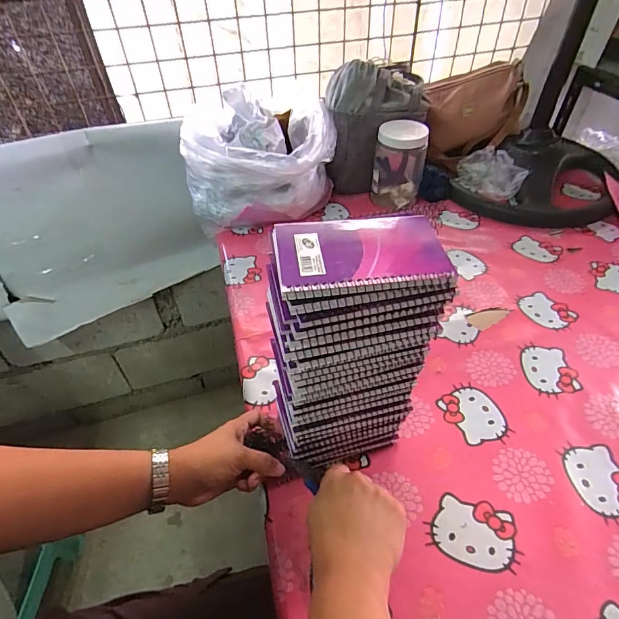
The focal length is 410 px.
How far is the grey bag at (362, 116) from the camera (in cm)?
85.7
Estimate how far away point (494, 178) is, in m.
0.849
